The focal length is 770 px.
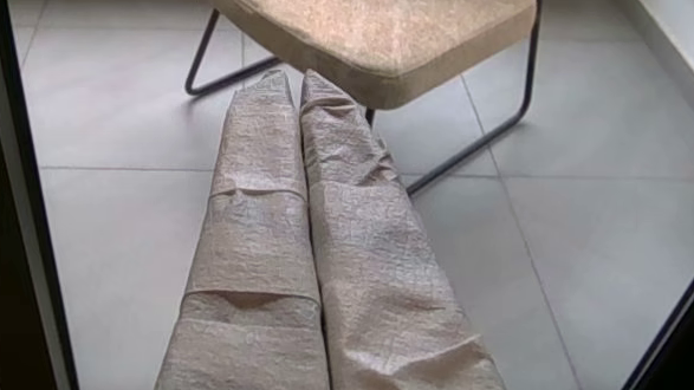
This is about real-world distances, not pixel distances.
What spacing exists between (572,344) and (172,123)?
3.268ft

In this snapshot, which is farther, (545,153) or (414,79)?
(545,153)

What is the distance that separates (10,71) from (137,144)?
41.31 inches

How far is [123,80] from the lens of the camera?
190.3 centimetres

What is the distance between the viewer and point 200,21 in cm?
209.4

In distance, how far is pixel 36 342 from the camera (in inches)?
38.05

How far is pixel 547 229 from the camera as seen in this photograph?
5.601ft

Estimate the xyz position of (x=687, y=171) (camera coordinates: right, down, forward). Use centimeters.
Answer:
(75.5, -5.3, 186.4)

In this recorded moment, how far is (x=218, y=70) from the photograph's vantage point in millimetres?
1963

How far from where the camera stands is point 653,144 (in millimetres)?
1910

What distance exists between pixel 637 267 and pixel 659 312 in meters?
0.112

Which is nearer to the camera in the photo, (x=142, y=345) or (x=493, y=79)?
(x=142, y=345)

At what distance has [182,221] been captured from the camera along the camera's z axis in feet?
5.339

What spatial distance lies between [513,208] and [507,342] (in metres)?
0.340

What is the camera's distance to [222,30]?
6.783 feet

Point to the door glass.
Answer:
[133,216]

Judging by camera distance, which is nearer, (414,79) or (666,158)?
(414,79)

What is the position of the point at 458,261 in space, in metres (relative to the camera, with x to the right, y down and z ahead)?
(0.219, 0.139, 1.638)
